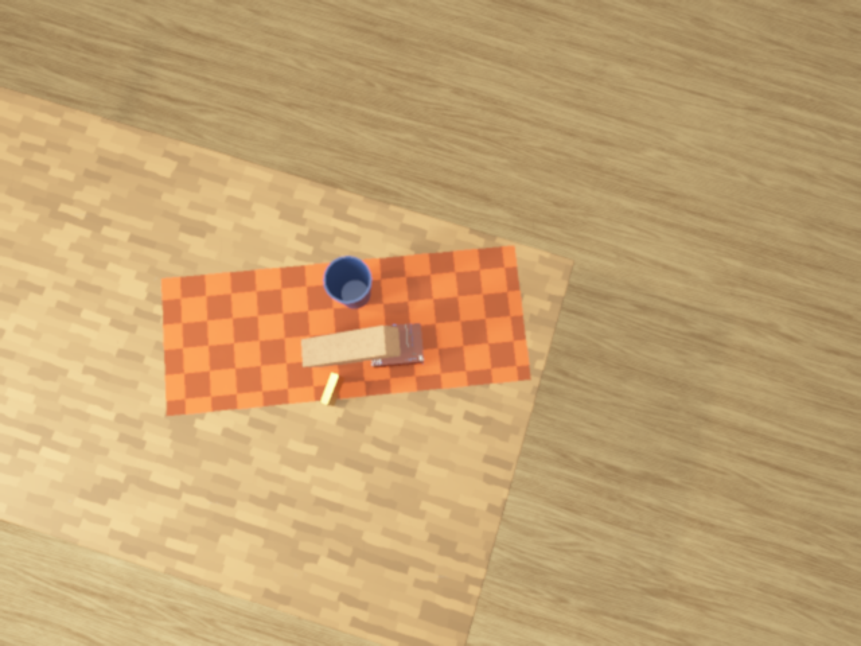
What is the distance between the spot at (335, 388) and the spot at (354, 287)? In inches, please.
About 7 inches
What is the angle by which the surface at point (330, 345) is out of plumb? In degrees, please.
About 62 deg
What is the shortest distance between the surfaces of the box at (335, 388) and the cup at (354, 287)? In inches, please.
About 4 inches
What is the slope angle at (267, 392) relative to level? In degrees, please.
About 0 deg
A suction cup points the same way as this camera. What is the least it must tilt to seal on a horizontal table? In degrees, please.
About 9 deg
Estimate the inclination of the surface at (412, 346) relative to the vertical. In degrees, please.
About 90 deg
